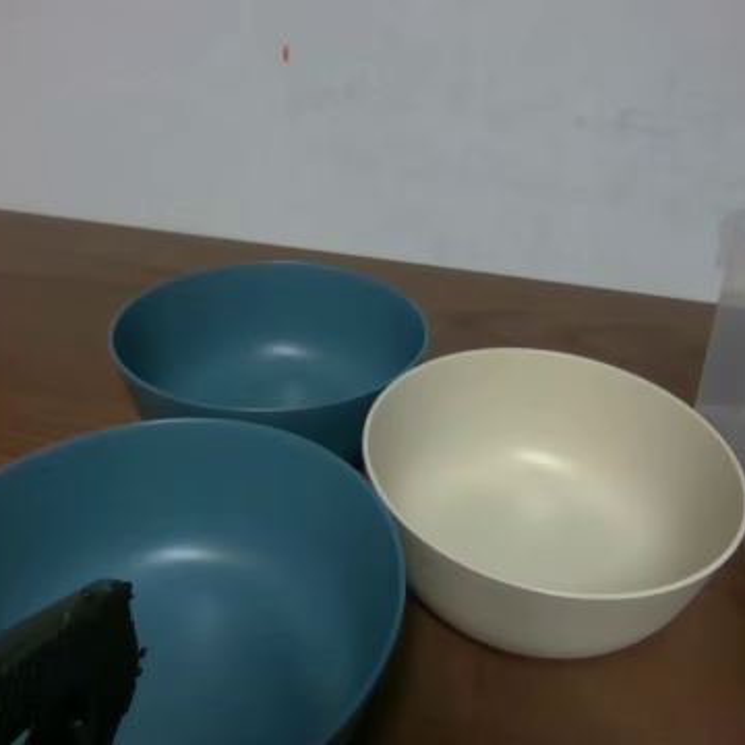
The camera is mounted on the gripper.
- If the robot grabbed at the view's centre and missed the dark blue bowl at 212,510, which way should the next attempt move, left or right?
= left
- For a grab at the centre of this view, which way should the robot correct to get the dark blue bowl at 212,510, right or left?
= left
